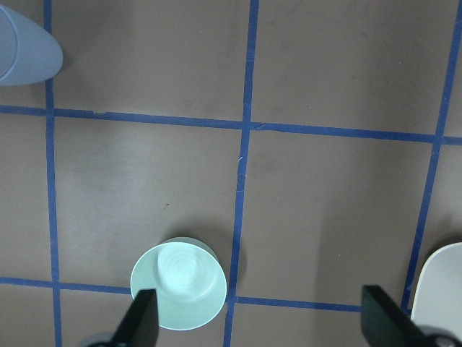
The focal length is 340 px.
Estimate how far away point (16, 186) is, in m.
0.439
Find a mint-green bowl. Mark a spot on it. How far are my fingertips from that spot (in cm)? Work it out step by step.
Where the fingertips would meet: at (257, 294), depth ≈ 16.0 cm
Mint-green bowl: at (182, 267), depth ≈ 45.5 cm
Ahead = object depth - fingertip depth = 45.5 - 16.0 = 29.5 cm
Right of the fingertips ≈ -8.0 cm
Down from the fingertips ≈ 7.0 cm
Total distance = √(ahead² + right² + down²) = √(29.5² + (-8.0)² + 7.0²) = 31.4 cm
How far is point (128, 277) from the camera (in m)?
0.462
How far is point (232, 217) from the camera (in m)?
0.439
